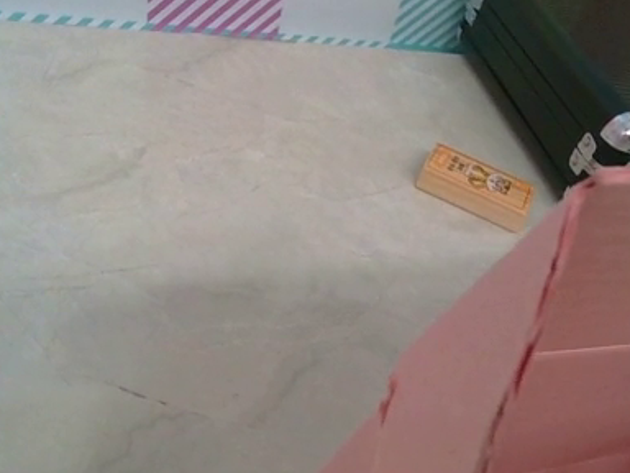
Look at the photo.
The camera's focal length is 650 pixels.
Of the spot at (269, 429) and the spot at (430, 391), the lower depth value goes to the spot at (430, 391).
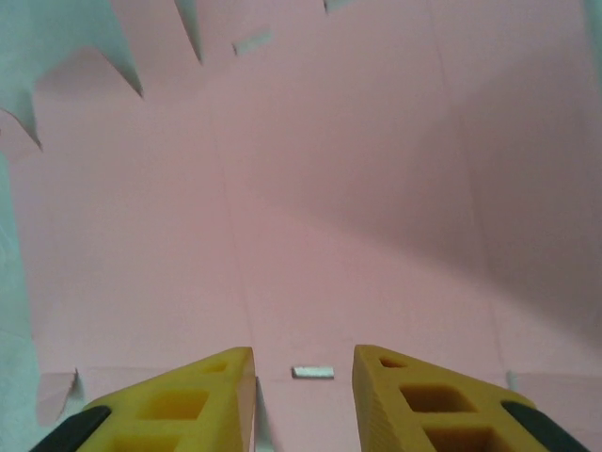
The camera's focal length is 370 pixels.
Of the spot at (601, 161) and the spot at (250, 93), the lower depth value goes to the spot at (601, 161).
